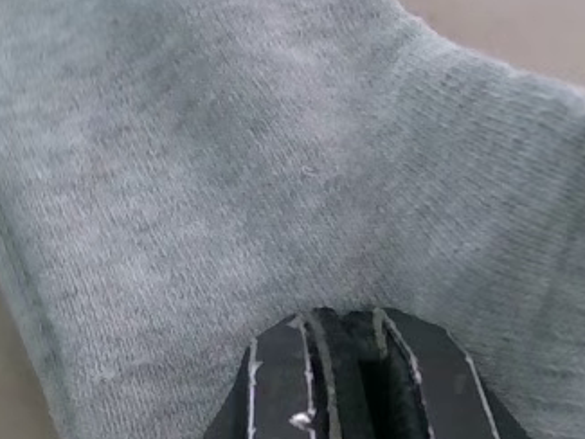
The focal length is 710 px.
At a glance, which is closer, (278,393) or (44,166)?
(278,393)

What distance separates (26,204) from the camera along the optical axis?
4.31 inches

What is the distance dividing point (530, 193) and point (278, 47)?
50 millimetres

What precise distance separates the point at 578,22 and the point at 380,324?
0.315ft

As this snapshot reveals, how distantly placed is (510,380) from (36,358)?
0.066 m

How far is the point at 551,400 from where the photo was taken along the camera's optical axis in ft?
0.266

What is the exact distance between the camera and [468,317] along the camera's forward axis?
0.289 ft

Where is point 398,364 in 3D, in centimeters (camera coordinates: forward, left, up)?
(7.5, -1.1, -1.6)

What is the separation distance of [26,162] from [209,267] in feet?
0.121

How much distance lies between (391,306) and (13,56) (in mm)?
84

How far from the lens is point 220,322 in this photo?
99 millimetres

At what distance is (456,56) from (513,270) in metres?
0.036

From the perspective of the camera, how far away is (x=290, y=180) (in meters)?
0.108

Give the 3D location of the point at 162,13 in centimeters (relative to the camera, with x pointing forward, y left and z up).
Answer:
(12.3, 2.2, 3.5)

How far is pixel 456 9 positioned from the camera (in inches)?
5.96

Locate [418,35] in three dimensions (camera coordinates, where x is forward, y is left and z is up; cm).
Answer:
(11.3, -2.0, 2.9)

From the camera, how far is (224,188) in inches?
4.35

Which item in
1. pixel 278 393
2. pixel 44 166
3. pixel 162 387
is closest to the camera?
pixel 278 393

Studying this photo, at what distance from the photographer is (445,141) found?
0.323ft

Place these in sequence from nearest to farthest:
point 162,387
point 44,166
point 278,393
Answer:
1. point 278,393
2. point 162,387
3. point 44,166

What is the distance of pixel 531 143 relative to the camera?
0.089 meters

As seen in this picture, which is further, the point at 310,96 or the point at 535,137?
the point at 310,96
